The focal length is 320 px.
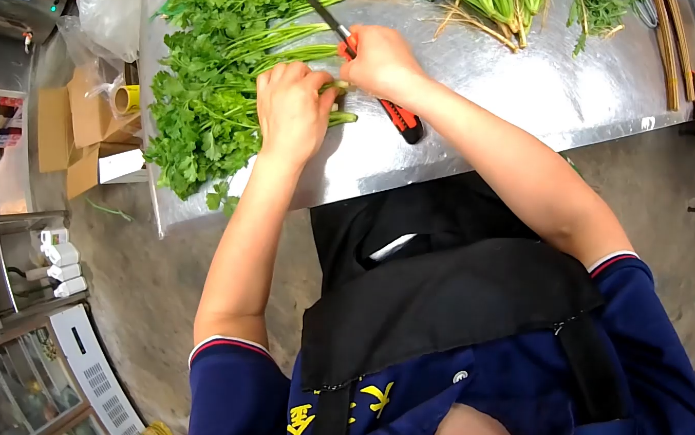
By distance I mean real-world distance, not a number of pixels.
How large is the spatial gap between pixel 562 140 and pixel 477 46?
0.557 feet

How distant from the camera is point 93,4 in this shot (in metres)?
0.40

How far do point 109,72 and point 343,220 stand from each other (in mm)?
1322

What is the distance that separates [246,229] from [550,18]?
1.631 ft

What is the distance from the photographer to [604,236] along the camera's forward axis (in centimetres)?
19.3

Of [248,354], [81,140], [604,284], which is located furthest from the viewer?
[81,140]

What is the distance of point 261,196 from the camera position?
31.9cm

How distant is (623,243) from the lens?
0.604ft

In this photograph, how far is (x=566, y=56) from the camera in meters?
0.32

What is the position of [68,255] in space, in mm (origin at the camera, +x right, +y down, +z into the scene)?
(-1807, 289, 1438)

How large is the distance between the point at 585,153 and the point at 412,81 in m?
1.08

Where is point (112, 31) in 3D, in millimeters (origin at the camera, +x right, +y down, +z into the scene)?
(-549, -417, 482)

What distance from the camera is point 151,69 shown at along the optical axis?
1.484 ft

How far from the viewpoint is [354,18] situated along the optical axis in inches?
14.69

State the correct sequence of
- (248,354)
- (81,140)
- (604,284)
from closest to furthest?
1. (604,284)
2. (248,354)
3. (81,140)

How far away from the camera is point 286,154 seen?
32.0 centimetres

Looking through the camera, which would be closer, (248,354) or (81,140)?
(248,354)

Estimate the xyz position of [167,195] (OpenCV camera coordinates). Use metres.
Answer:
(-0.303, -0.032, 0.470)

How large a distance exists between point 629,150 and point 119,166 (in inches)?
81.28

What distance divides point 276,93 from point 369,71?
0.339 ft

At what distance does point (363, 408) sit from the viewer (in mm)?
179
